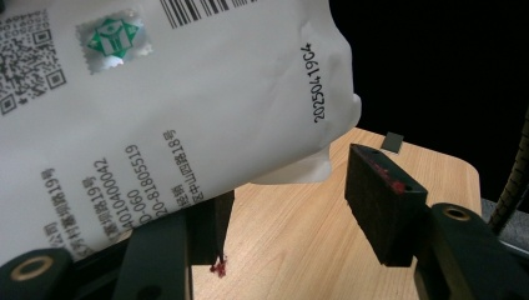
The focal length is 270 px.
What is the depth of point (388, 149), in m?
0.33
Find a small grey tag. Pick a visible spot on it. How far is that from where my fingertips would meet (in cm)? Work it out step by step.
Where the fingertips would meet: pixel (287, 168), depth ~ 11.4 cm
Small grey tag: pixel (112, 38), depth ~ 5.1 cm
Forward = object depth - fingertip depth = 5.1 - 11.4 = -6.3 cm
Right of the fingertips ~ -3.9 cm
Down from the fingertips ~ -2.9 cm
Total distance = sqrt(forward**2 + right**2 + down**2) = sqrt((-6.3)**2 + (-3.9)**2 + (-2.9)**2) = 8.0 cm
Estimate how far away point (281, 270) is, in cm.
19.2
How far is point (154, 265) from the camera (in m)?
0.05
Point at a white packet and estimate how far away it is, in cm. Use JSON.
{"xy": [166, 108], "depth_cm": 5.2}
